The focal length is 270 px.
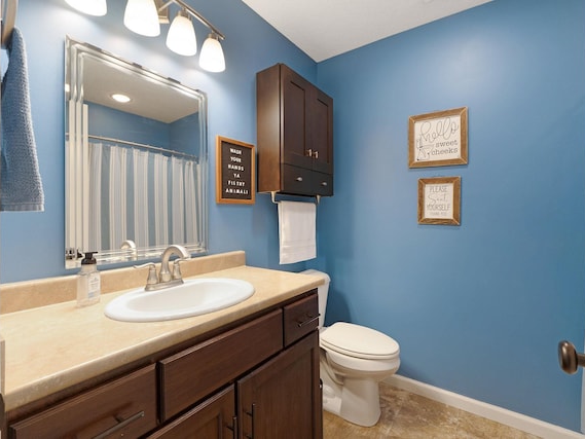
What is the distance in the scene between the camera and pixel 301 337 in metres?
1.14

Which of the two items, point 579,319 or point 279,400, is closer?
point 279,400

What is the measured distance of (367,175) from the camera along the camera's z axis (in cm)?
204

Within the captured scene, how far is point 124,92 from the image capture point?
3.67ft

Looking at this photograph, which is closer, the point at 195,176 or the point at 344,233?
the point at 195,176

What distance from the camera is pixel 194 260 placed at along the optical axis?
133 centimetres

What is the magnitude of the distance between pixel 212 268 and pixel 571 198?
192cm

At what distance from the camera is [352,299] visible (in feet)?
6.95

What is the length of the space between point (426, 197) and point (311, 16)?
1385 millimetres

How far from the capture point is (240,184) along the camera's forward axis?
159cm

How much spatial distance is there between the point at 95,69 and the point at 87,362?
104 centimetres

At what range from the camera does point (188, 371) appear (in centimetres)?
71

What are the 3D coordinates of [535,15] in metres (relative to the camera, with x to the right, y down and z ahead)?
(1.34, -1.13, 1.49)

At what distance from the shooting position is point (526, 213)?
1.53 m

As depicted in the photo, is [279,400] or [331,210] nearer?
[279,400]

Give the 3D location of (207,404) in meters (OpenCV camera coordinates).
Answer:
(-0.24, 0.51, 0.75)

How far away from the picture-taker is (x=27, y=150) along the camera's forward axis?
0.51 m

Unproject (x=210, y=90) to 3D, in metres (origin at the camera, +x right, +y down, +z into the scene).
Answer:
(-0.44, -0.69, 1.45)

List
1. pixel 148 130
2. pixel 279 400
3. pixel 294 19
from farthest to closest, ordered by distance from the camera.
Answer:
pixel 294 19
pixel 148 130
pixel 279 400

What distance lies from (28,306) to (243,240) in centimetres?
96

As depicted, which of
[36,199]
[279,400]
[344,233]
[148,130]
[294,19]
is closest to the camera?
[36,199]

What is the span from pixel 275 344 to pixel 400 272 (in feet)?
4.06

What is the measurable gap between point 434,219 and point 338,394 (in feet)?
4.14
